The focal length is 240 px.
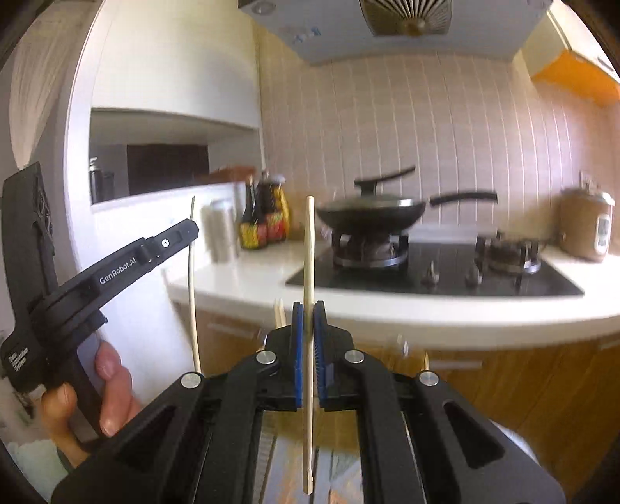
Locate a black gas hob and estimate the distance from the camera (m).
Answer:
(446, 272), 0.495 m

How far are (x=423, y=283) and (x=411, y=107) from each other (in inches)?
26.79

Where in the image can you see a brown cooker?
(587,229)

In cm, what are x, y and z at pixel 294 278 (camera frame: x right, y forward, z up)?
(-3.5, 55.5, -6.2)

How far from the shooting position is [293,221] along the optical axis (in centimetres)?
100.6

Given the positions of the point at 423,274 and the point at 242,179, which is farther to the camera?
the point at 242,179

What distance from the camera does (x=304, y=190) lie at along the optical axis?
99.4 centimetres

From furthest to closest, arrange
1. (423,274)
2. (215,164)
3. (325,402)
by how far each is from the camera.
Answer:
(215,164), (423,274), (325,402)

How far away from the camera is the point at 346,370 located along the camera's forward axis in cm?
7.4

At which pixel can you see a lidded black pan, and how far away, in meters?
(371, 213), 0.519 meters

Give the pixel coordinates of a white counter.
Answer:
[387, 311]

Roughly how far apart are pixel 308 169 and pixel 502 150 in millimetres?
807

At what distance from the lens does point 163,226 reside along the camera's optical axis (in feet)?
1.916

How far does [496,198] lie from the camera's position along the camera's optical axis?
392 millimetres

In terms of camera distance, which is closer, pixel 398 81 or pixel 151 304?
pixel 151 304

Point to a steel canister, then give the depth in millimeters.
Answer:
(222, 229), 703 millimeters

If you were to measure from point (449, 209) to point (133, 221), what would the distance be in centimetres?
102.1

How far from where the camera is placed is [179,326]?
0.630 meters

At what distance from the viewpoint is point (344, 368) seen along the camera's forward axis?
75 mm

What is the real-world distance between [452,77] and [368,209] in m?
0.720

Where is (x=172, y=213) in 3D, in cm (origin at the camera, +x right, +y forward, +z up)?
(-39.7, 61.0, 11.3)

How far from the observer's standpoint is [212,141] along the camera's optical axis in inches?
40.78
